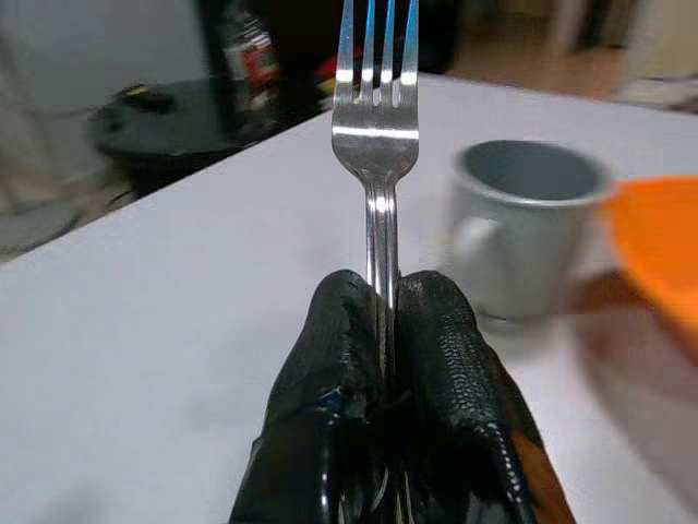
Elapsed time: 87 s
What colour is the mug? Grey
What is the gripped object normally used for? Eating food
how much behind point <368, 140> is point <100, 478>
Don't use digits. seven centimetres
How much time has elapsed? 87 seconds have elapsed.
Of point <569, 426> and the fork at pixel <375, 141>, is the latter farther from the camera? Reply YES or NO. NO
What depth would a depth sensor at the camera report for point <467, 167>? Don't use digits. twenty-five centimetres
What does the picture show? A black gripper holds a metal fork upright over a white table, with a grey mug and part of an orange object to the right.
